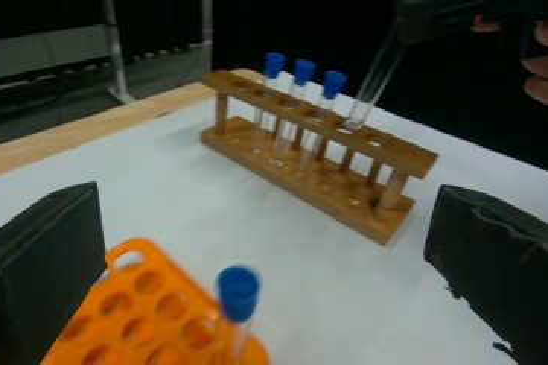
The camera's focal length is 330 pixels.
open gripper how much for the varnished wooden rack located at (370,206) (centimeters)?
8.9

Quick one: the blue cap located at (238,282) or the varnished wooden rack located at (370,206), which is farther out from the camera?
varnished wooden rack

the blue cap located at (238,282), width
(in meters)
0.013

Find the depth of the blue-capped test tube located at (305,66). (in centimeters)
29.4

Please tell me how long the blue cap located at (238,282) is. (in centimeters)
2.0

